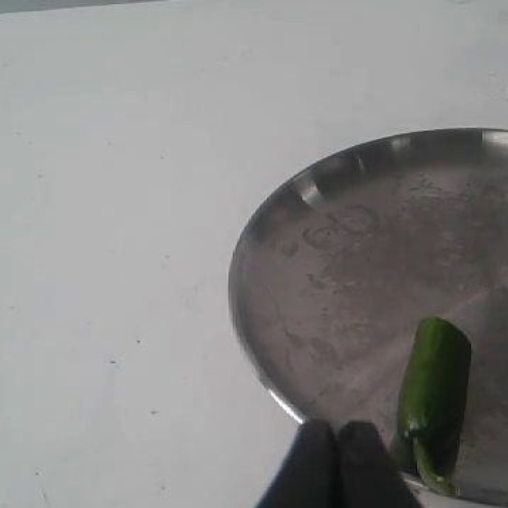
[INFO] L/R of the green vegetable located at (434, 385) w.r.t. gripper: Right.
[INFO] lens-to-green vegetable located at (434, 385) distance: 10.6 inches.
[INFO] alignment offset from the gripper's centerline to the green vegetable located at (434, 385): Right: 1.6 inches; down: 2.3 inches.
